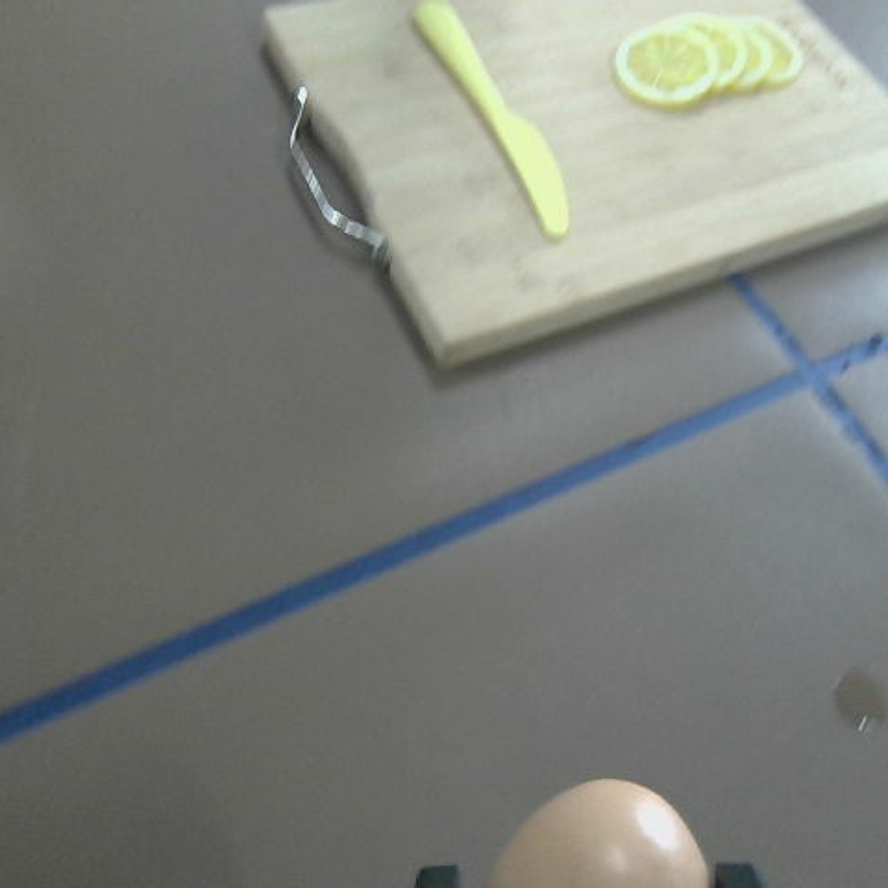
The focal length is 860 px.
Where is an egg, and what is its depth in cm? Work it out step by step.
Location: (607, 833)
Endpoints: (515, 833), (690, 833)
Apparent span = 690 - 515 = 175 px
Real span: about 3.1 cm
Depth = focal length * real span / apparent span = 860 * 3.1 / 175 = 15.2 cm
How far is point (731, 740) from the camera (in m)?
0.309
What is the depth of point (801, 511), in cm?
36.0
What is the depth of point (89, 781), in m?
0.270
